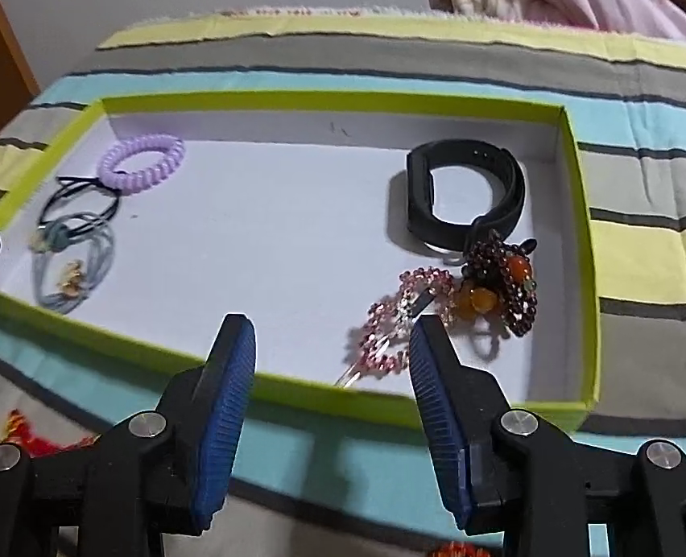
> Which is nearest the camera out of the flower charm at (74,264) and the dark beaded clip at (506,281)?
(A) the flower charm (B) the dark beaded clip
B
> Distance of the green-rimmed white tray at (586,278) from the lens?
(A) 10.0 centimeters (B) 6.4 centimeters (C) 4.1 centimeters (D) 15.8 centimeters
D
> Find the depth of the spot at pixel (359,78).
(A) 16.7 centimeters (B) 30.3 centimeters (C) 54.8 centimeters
B
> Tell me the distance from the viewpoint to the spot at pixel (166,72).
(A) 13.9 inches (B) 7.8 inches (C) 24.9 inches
A
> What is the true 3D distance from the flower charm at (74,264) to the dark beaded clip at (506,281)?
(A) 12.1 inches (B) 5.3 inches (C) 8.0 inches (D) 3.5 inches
C
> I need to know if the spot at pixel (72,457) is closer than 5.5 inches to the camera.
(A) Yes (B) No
A
